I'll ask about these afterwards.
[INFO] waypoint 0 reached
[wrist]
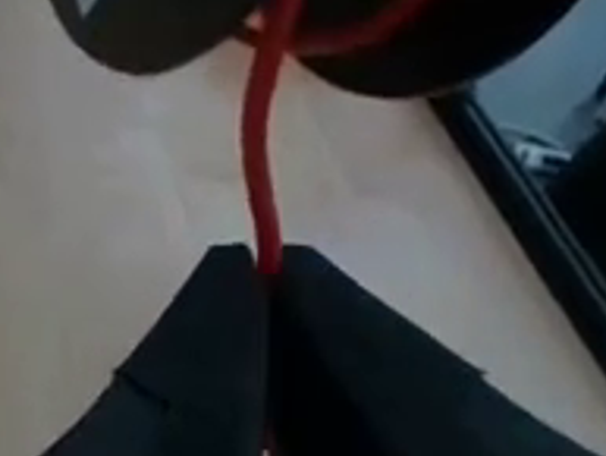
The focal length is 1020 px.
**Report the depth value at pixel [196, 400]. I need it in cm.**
7.1

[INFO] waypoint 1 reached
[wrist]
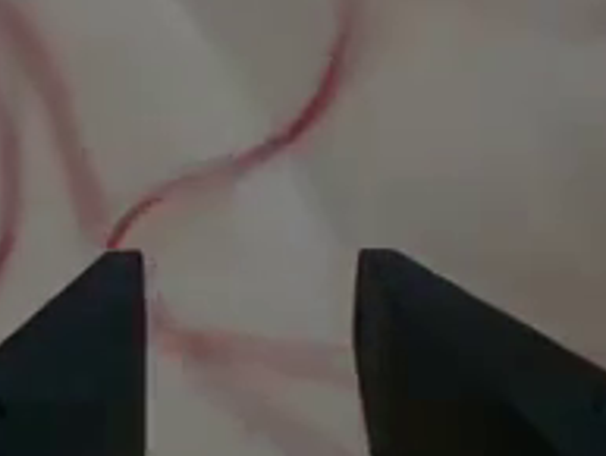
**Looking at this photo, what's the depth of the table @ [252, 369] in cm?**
22.1

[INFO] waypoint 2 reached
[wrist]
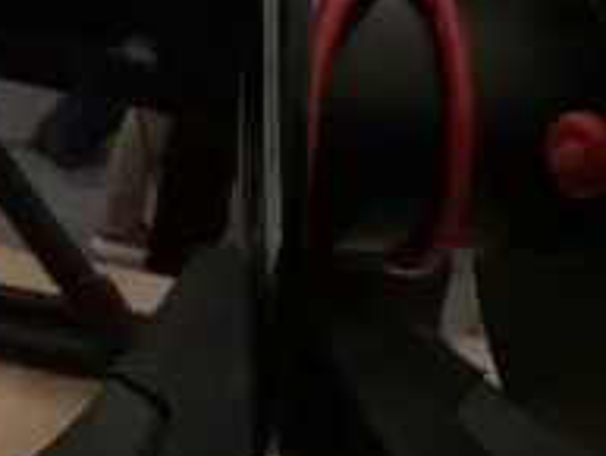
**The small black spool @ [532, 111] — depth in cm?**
11.9

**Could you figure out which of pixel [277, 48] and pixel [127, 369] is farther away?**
pixel [277, 48]

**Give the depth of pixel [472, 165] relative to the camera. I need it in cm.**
11.6

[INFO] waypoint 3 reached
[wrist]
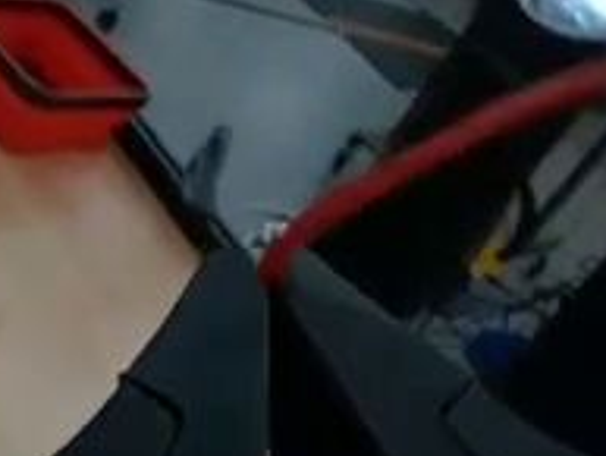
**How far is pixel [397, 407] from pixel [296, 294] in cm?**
2.2

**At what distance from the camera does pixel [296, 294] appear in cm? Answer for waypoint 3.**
9.2

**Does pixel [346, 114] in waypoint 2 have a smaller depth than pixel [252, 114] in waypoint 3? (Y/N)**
Y.

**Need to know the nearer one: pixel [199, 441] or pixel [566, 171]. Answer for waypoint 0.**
pixel [199, 441]

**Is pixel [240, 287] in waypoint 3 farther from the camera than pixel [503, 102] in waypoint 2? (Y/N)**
N.

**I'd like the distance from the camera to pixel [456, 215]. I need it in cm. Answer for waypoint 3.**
109.9

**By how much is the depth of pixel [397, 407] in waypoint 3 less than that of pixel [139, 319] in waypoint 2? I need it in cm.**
58.1

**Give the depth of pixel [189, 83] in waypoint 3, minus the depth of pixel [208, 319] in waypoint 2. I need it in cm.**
295.1

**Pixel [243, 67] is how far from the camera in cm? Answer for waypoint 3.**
338.4

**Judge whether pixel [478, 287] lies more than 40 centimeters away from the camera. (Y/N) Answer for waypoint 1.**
N.

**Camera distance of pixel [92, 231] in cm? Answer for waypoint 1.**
23.2

